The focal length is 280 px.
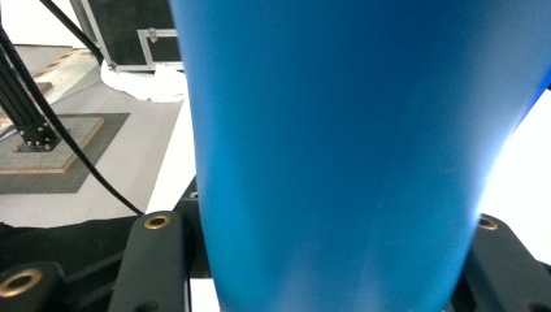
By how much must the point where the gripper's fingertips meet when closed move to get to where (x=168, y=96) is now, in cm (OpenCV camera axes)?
(-67.3, -38.3, 165.0)

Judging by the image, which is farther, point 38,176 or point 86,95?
point 86,95

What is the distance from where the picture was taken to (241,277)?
0.207 ft

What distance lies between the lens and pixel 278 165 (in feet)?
0.147

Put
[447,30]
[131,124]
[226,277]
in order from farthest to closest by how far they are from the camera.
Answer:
[131,124]
[226,277]
[447,30]

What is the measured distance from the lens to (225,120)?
0.045 meters

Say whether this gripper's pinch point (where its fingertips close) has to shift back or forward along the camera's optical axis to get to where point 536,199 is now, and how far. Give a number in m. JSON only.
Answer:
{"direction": "forward", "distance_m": 0.139}

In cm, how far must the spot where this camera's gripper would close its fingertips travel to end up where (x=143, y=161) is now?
136.5

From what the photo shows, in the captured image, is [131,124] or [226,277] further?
[131,124]

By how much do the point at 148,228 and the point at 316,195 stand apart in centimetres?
5.1

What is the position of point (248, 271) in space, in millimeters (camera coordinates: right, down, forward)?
(-5, 25, 60)

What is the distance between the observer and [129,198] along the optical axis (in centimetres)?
115.7

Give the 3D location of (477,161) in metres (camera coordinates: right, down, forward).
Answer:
(0.033, 0.001, 0.046)

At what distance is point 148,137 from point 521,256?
5.196ft

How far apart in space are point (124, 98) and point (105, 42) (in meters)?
0.354

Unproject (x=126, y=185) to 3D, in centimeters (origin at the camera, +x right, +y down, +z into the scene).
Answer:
(-63.9, 12.4, 121.7)

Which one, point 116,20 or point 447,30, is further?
point 116,20

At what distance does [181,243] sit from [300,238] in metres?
0.034

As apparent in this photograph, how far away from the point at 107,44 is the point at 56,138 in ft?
2.300

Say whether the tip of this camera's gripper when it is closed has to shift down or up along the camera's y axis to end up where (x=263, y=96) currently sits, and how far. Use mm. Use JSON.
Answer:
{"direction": "up", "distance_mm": 17}

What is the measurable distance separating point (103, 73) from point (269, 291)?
2.259 metres

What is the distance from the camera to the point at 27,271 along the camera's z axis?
0.198ft

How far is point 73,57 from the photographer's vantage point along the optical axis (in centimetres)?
231.8

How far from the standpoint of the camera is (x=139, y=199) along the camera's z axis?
1.152 meters

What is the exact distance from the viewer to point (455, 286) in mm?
69

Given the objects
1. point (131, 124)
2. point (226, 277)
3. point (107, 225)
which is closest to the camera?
point (226, 277)

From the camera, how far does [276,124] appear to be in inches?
1.62
